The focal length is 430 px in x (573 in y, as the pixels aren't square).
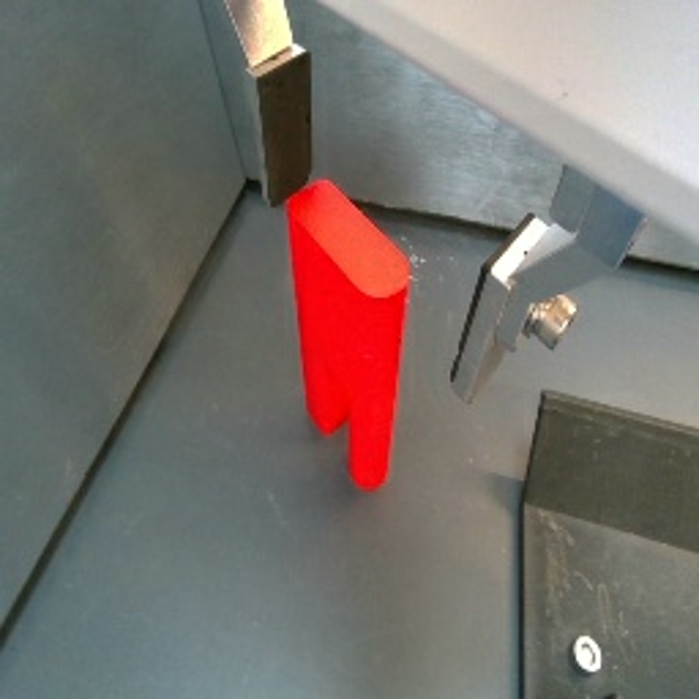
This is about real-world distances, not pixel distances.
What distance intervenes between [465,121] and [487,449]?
17.0 cm

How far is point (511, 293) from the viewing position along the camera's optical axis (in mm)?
111

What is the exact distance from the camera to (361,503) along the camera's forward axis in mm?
207

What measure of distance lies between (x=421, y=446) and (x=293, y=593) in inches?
3.29

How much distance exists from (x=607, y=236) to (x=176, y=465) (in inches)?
7.88

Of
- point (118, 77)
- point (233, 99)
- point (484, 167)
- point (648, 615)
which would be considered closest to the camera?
point (648, 615)

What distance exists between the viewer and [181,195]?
277 mm

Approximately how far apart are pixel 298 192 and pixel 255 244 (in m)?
0.151

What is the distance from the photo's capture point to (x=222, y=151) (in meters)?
0.309

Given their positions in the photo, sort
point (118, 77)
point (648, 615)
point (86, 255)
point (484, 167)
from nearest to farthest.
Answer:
point (648, 615) < point (86, 255) < point (118, 77) < point (484, 167)

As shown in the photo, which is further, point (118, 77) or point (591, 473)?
point (118, 77)

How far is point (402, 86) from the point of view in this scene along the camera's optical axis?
295 mm

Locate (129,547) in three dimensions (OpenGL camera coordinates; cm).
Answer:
(-9.8, -6.8, -19.8)

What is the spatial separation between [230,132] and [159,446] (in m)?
0.187

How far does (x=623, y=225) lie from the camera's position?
0.275 ft

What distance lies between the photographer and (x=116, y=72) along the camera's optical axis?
0.257m

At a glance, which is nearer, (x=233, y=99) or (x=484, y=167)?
(x=484, y=167)

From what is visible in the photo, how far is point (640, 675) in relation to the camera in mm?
164

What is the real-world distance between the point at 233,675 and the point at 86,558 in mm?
82

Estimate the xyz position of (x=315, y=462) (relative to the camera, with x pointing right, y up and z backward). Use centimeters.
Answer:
(-1.3, -4.2, -21.8)

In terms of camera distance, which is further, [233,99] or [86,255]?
[233,99]

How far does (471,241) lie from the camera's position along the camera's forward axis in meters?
0.298

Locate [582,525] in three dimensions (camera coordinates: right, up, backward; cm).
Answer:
(11.0, -5.9, -19.2)
